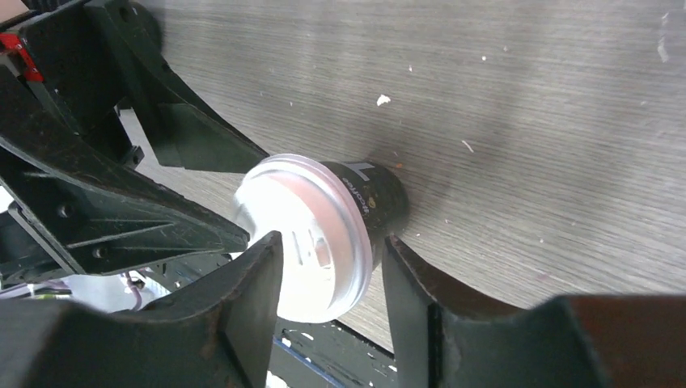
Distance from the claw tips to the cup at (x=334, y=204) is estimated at 1.9 centimeters.
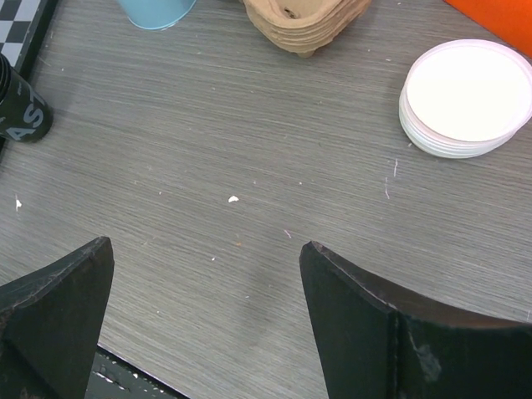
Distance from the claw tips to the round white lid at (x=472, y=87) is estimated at 26.9 centimeters.
